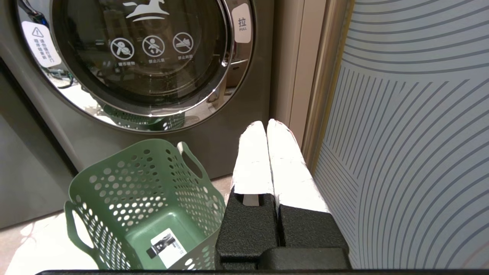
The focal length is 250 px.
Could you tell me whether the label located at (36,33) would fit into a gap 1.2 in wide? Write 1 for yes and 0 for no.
0
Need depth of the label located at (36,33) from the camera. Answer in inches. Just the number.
20.7
